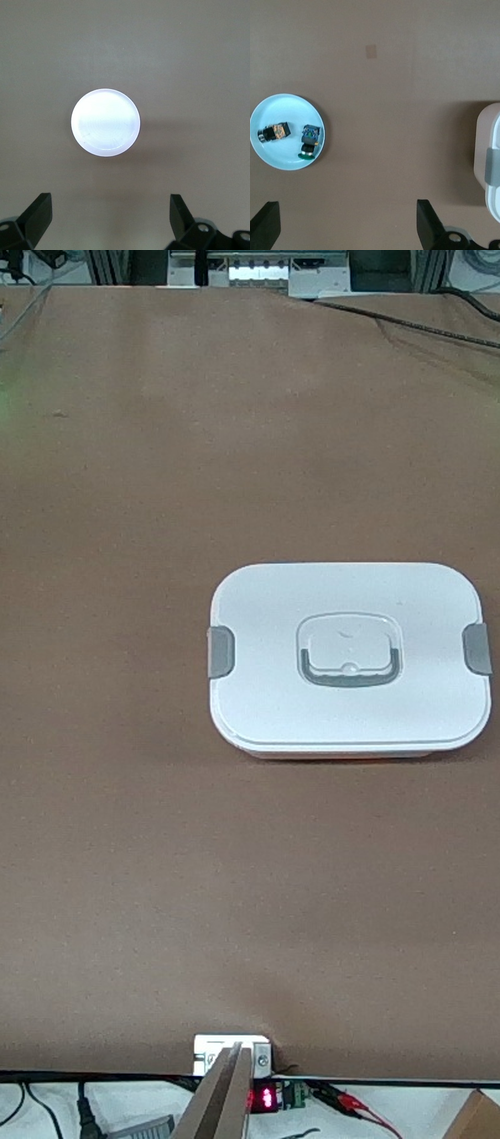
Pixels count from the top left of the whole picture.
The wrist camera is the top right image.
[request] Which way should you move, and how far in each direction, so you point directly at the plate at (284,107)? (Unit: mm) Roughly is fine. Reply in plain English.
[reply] Move the gripper 180 mm to the left and 52 mm up.
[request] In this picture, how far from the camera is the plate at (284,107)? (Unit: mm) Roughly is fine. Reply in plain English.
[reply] Depth: 552 mm.
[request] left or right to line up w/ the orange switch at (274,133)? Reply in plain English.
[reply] My answer: left.
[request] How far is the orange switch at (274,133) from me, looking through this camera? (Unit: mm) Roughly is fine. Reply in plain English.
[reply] 536 mm, roughly.
